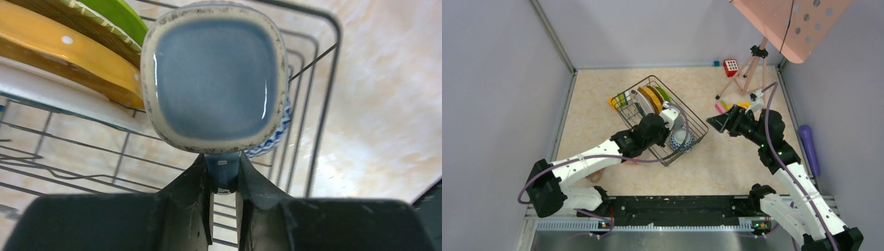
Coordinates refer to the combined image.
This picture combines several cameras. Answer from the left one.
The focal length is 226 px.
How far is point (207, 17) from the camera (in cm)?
6.5
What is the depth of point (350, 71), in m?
0.33
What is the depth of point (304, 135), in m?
0.32
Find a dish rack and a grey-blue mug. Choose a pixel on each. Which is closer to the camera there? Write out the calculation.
Dish rack: pixel (324, 104), depth ≈ 32.2 cm
Grey-blue mug: pixel (214, 78), depth ≈ 6.9 cm
Depths: 6.9 < 32.2
Closer: grey-blue mug
